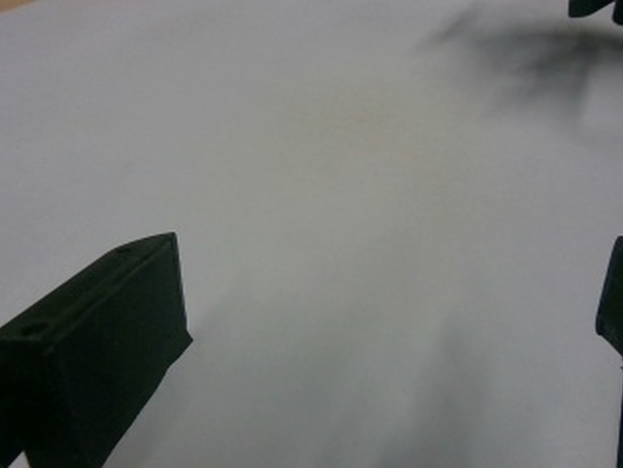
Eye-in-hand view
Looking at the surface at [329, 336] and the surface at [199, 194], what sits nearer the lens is the surface at [329, 336].
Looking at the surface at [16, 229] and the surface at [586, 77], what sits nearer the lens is the surface at [16, 229].
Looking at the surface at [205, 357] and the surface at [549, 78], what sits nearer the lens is the surface at [205, 357].
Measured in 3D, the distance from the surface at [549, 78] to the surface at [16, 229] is thirty-six centimetres.
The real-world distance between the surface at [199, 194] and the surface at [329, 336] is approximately eleven centimetres.
